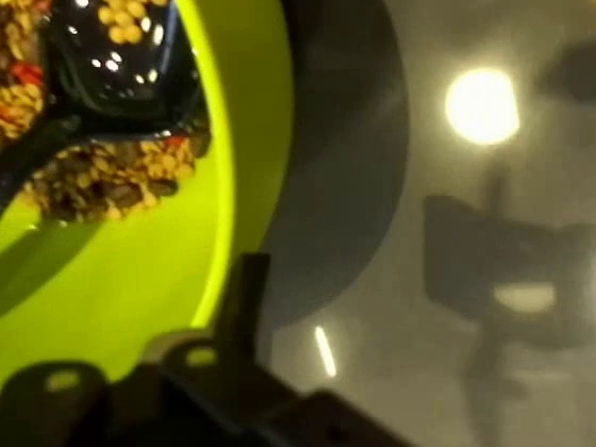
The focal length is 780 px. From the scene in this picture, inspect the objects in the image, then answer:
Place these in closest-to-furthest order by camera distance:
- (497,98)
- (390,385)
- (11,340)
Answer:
(497,98), (11,340), (390,385)

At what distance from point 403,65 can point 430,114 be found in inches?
0.68

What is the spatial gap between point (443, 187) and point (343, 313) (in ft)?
0.22

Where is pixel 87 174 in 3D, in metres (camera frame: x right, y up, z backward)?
(-0.072, 0.017, -0.273)

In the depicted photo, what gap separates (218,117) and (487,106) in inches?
3.96

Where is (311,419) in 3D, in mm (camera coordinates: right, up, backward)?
(2, -23, -94)

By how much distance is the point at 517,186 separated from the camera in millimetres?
238

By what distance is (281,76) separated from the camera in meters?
0.19

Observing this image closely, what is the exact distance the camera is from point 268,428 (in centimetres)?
9.2

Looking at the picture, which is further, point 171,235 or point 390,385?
point 390,385

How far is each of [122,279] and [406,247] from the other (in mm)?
96

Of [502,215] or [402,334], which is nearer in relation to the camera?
[502,215]

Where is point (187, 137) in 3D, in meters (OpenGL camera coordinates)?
(-0.036, 0.028, -0.258)

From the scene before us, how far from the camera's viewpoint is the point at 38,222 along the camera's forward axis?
28.7cm

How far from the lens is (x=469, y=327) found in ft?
0.89

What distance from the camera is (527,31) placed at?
21.4cm

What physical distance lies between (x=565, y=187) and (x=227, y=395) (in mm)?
158

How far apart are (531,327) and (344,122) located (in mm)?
93

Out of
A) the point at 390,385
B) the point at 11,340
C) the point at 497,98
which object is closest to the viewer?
the point at 497,98

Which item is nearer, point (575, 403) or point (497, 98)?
point (497, 98)

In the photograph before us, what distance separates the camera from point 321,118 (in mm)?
255

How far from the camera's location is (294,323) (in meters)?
0.30

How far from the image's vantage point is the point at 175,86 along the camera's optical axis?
0.24m
